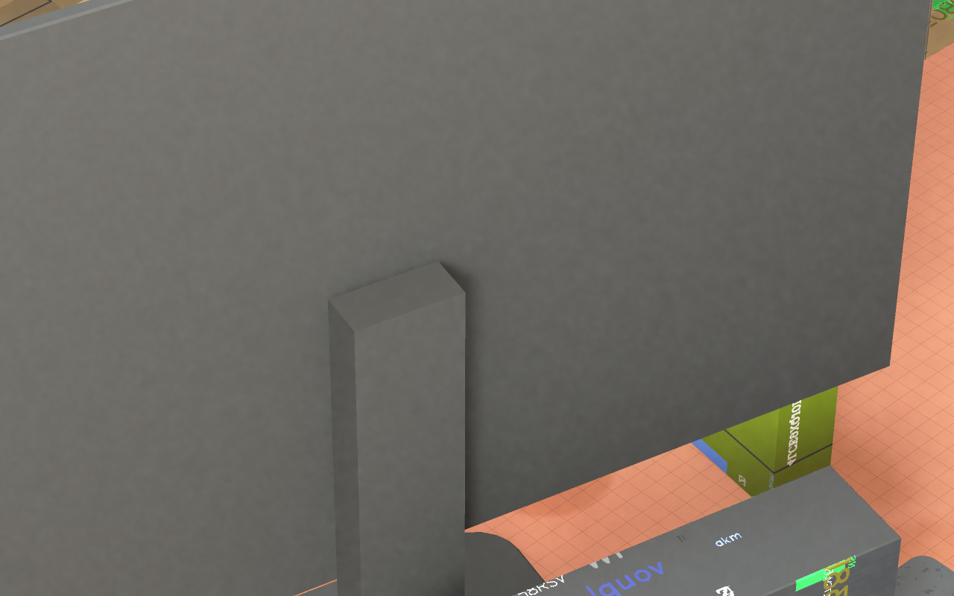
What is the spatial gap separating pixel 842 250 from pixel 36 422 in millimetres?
425

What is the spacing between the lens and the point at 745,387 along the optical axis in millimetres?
1612

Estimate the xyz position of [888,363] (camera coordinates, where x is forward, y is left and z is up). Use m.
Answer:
(1.659, -0.209, -0.033)

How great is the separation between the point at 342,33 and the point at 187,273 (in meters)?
0.124

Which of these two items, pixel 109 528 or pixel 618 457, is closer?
pixel 109 528

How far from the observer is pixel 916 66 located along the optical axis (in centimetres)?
153.9

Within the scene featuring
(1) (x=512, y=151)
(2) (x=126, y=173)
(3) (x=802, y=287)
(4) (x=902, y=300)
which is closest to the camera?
(2) (x=126, y=173)

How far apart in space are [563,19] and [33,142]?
24.6cm

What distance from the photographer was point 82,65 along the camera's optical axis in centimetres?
128.8

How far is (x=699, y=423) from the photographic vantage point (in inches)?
63.39

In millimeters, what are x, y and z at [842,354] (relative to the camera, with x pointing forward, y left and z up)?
(1636, -183, -28)

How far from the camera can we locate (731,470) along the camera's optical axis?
1.747 meters

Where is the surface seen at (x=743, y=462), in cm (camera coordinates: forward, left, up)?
(173.4, -14.2, -8.7)

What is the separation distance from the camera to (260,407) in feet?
4.753

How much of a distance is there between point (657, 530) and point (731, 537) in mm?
233

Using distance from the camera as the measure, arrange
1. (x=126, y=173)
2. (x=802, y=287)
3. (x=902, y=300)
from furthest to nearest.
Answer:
(x=902, y=300)
(x=802, y=287)
(x=126, y=173)

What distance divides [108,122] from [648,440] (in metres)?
0.395

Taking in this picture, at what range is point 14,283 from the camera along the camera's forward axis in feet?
4.380

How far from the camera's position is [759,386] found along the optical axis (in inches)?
63.66

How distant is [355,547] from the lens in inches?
59.09

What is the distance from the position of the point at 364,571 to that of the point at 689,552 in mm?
151
